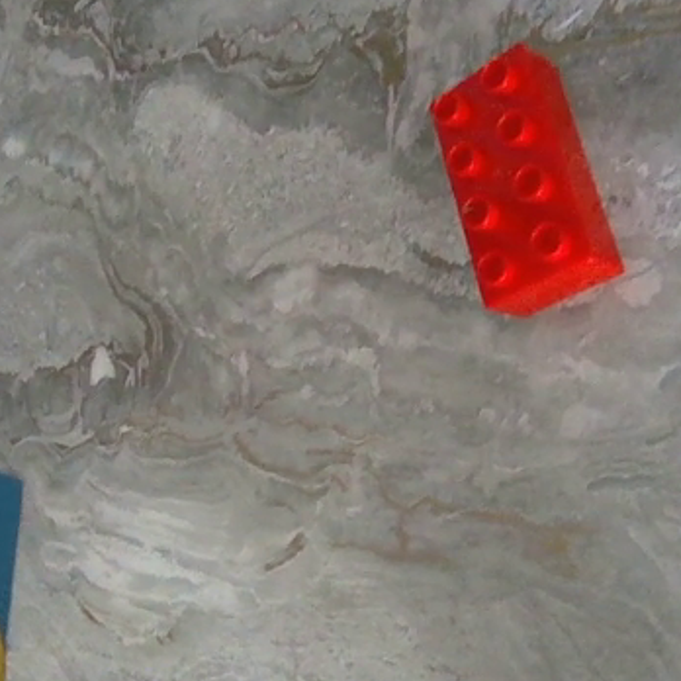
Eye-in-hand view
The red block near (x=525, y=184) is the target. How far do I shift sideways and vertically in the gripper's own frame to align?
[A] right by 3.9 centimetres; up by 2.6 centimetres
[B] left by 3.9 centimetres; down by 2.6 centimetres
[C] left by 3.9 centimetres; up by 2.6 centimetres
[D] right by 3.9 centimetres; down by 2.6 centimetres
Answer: [A]
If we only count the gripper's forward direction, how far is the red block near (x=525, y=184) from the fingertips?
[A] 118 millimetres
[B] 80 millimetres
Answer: [A]
